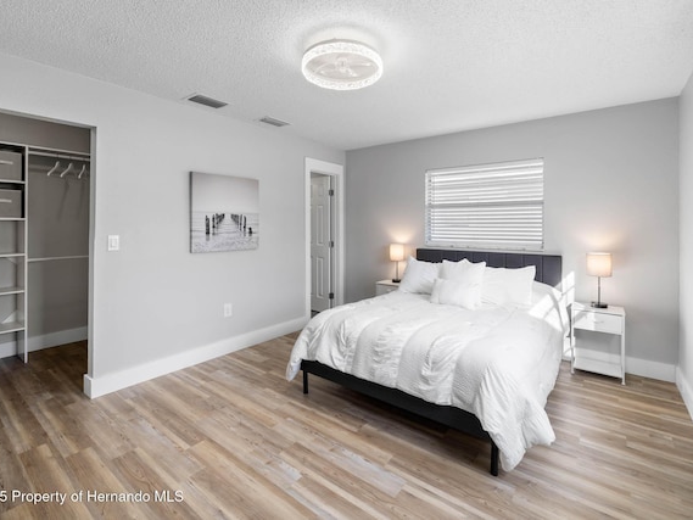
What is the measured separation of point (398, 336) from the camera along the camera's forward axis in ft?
8.12

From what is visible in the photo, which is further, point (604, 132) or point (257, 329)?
point (257, 329)

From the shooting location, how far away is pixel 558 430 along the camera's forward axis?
2.46 meters

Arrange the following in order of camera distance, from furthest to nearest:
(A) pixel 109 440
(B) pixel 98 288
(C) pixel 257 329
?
(C) pixel 257 329 → (B) pixel 98 288 → (A) pixel 109 440

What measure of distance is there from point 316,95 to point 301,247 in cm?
207

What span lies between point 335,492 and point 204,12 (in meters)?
2.65

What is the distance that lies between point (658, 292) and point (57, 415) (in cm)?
496

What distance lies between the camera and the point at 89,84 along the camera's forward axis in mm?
2903

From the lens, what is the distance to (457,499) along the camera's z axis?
1.83 meters

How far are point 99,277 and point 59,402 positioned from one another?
0.99m

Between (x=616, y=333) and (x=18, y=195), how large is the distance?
5.53 m

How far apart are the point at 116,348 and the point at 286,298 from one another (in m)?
1.99

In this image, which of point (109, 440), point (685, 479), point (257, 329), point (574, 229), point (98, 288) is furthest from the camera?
point (257, 329)

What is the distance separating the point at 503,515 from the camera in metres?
1.72

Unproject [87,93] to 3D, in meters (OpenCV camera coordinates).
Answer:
(-2.00, -1.29, 2.89)

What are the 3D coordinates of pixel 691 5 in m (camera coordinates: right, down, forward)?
(1.80, -1.33, 1.91)

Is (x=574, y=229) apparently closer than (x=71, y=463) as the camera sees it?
No

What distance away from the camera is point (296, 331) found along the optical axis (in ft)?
15.8

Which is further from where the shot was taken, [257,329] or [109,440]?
[257,329]

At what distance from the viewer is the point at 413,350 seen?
2345 mm

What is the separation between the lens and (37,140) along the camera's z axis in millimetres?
3819

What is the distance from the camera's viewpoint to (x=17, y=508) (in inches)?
70.7

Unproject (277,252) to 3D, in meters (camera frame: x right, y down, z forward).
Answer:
(-0.85, -0.09, 4.53)
